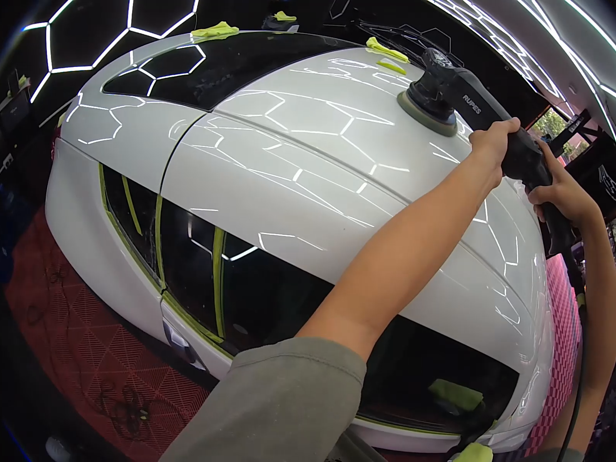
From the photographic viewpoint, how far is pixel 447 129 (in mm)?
373

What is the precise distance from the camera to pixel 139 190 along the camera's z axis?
311 mm

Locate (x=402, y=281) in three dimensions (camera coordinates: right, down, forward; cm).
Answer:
(7.0, 3.8, 16.3)

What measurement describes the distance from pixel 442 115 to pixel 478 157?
8.68 inches

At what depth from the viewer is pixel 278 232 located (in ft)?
0.949

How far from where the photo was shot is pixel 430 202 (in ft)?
0.618

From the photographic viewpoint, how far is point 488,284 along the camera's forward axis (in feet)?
1.071

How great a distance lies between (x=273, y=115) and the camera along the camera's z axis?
1427 millimetres

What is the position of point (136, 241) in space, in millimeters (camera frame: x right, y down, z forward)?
(-351, 17, 388)

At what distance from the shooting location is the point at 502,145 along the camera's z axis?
0.198m

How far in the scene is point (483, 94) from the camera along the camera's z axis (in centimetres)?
24.1

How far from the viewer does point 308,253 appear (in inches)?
11.26

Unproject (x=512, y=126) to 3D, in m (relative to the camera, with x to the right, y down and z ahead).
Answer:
(0.266, -0.144, 0.199)
